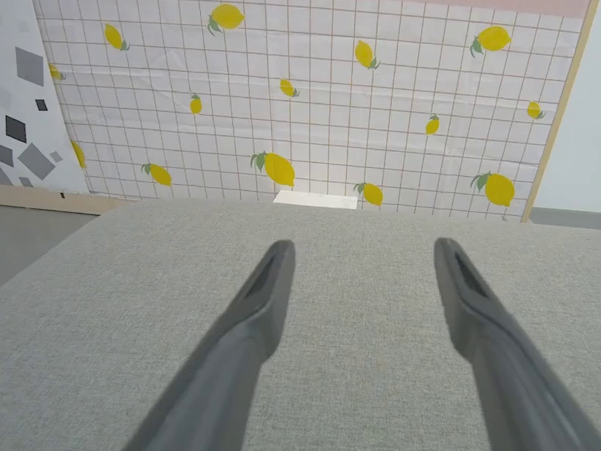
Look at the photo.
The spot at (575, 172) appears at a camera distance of 94.5 cm.
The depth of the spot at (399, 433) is 19.6 cm.
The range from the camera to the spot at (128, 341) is 26.8 cm.
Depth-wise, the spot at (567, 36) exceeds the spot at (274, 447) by 47.8 cm.
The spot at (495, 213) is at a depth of 89.1 cm.
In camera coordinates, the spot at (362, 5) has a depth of 73.2 cm.
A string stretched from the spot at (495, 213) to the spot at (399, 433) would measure 84.8 cm.
